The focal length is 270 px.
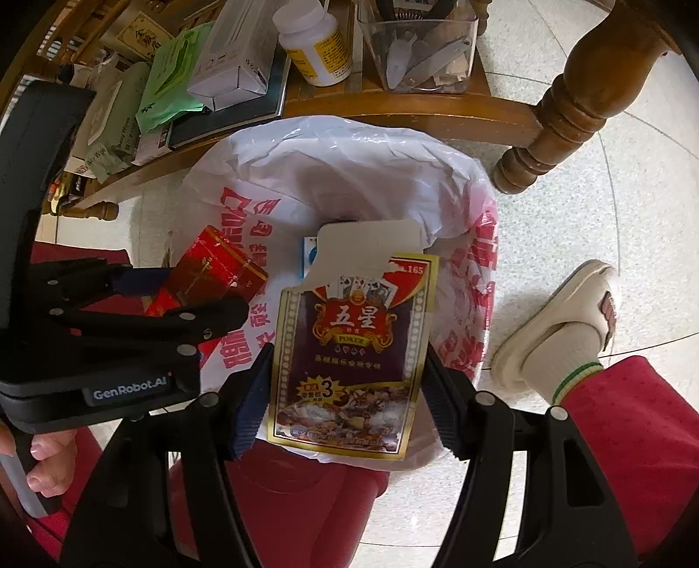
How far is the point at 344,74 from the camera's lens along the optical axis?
186mm

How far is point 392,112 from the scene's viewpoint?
0.619 feet

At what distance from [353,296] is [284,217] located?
200 mm

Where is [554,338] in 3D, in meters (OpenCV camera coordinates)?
(0.258, 0.072, 0.262)

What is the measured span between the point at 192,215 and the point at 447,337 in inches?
8.73

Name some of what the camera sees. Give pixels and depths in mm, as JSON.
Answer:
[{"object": "playing-card box", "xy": [354, 350], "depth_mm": 95}, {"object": "pack", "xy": [214, 271], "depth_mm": 137}, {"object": "bag", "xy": [350, 166], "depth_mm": 162}]

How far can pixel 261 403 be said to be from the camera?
8.6cm

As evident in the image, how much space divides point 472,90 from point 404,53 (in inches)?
2.81

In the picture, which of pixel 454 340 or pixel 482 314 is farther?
pixel 454 340

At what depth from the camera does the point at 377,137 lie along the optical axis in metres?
0.142

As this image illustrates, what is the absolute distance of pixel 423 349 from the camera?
0.308 ft

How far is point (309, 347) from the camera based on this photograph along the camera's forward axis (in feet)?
0.317

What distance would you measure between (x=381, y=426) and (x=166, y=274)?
0.154 m

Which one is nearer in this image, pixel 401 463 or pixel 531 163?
pixel 401 463

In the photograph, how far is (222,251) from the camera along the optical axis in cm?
14.1

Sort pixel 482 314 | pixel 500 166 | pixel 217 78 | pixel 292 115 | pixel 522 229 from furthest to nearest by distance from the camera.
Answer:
pixel 522 229, pixel 500 166, pixel 292 115, pixel 217 78, pixel 482 314

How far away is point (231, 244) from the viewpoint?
143 mm

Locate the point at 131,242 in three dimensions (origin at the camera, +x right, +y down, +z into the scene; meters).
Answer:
(-0.536, -0.094, 0.495)
